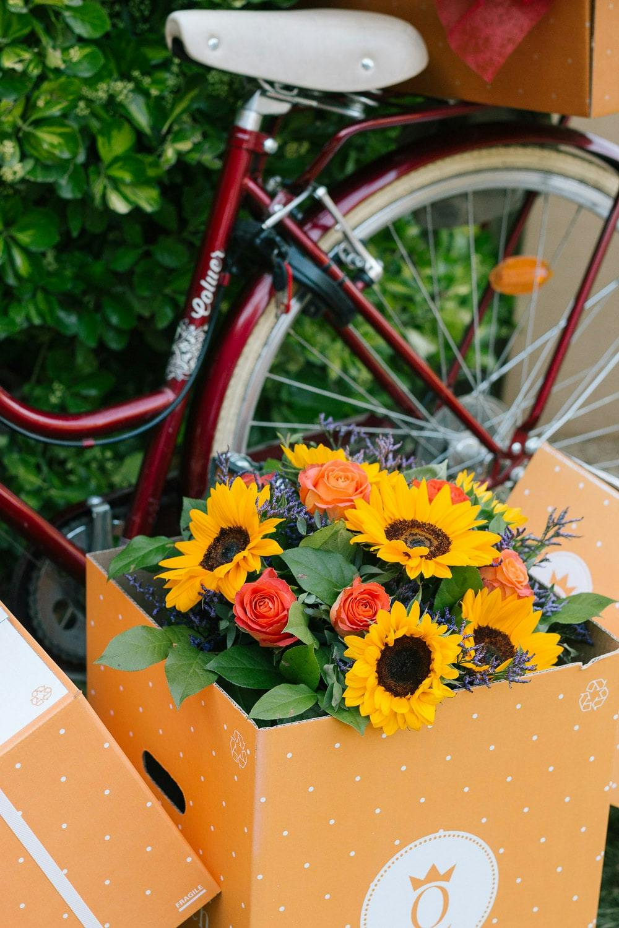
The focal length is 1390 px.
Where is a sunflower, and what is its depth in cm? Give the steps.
Position in the image: (420, 529)
Edges: (346, 510), (494, 551)
Apparent span = sqrt((494 - 346)**2 + (551 - 510)**2) = 154 px
True span ~ 11.4 cm
Depth = focal length * true span / apparent span = 1390 * 11.4 / 154 = 102.9 cm
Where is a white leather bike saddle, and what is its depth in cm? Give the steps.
Position in the image: (303, 46)
Edges: (165, 33), (427, 57)
Apparent span = sqrt((427 - 165)**2 + (57 - 33)**2) = 263 px
True span ~ 24.4 cm
Depth = focal length * true span / apparent span = 1390 * 24.4 / 263 = 129.0 cm
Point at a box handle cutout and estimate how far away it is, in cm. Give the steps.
Position in the image: (164, 781)
Edges: (142, 751), (184, 814)
Apparent span = sqrt((184 - 142)**2 + (814 - 751)**2) = 76 px
True span ~ 6.3 cm
Depth = focal length * true span / apparent span = 1390 * 6.3 / 76 = 115.2 cm
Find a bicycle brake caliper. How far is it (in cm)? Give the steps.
Position in the image: (351, 241)
Edges: (316, 187), (376, 282)
Apparent span = sqrt((376 - 316)**2 + (282 - 187)**2) = 112 px
True span ~ 11.1 cm
Depth = focal length * true span / apparent span = 1390 * 11.1 / 112 = 137.8 cm
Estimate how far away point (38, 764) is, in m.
1.000
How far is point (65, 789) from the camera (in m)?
1.011
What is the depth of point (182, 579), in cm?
104.2
